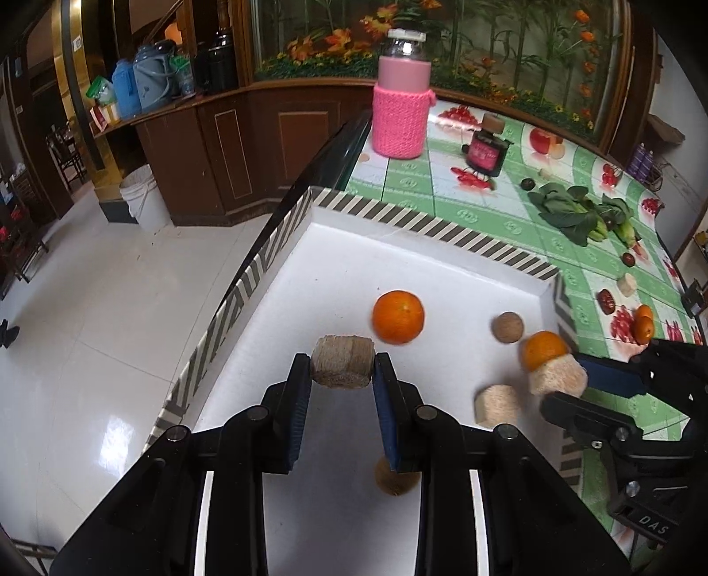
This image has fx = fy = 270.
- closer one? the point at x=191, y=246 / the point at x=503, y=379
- the point at x=503, y=379
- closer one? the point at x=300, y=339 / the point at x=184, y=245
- the point at x=300, y=339
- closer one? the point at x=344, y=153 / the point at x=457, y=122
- the point at x=344, y=153
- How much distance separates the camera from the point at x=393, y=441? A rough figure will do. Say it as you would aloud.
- three inches
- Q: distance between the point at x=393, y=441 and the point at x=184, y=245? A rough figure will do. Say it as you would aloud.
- sixty-one inches
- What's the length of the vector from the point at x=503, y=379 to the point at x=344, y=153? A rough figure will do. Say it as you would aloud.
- thirteen inches
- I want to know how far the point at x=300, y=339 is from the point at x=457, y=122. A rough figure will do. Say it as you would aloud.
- nineteen inches
